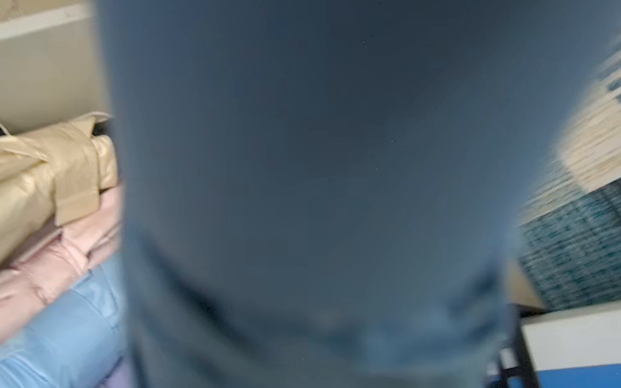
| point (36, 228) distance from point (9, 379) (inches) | 3.4 |
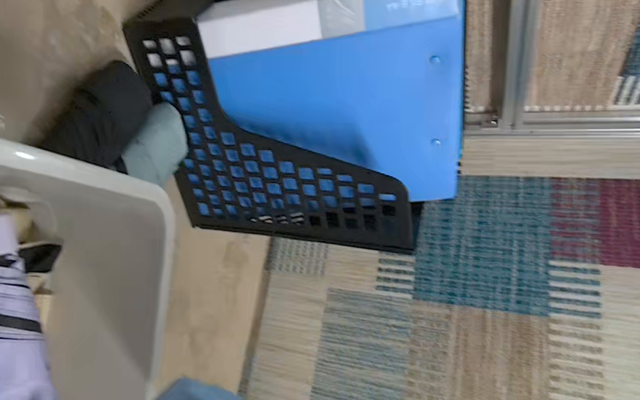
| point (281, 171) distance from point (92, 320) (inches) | 10.0 |
